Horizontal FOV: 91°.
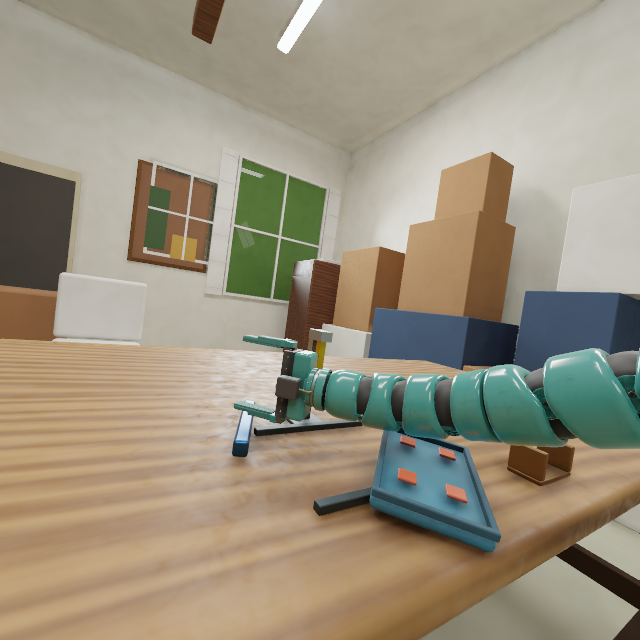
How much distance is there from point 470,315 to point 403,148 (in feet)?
12.283

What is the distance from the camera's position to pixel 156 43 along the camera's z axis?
4570mm

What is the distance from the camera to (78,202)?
4.646 m

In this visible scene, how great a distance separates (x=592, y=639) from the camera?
117.2cm

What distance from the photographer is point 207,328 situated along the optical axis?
5.804m

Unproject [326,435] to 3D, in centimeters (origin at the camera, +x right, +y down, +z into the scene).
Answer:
(1.2, 22.1, 60.0)

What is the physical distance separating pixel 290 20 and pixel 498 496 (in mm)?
5315

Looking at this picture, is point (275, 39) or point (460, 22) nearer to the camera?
point (460, 22)

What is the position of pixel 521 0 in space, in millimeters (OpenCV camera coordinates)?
(2129, -3375, 3306)

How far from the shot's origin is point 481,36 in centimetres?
377.1

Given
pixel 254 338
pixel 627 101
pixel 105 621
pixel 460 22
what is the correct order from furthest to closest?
1. pixel 460 22
2. pixel 627 101
3. pixel 254 338
4. pixel 105 621

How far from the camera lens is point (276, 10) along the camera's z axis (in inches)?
149.51

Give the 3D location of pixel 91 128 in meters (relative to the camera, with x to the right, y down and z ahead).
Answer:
(-3.412, -2.860, 4.673)

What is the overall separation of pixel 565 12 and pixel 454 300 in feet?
10.928

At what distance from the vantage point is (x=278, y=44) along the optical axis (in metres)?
4.202

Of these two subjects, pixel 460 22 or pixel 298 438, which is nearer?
pixel 298 438

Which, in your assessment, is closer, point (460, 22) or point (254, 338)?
point (254, 338)

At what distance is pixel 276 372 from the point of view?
1.082 metres

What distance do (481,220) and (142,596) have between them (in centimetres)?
367.1

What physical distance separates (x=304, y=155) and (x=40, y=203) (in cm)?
450.0

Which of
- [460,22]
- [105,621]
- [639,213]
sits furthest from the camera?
[460,22]

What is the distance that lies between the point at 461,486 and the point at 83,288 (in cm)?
319.9

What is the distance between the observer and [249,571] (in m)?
0.277
